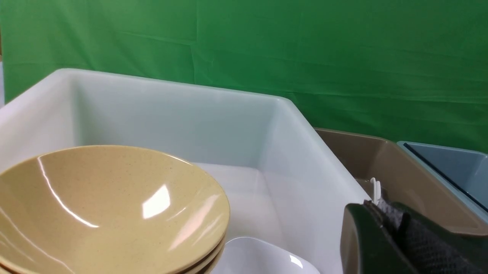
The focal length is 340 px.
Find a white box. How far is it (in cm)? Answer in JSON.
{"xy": [241, 132], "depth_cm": 65.4}
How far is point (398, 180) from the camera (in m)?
0.651
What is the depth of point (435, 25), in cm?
65.3
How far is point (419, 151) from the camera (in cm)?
73.5
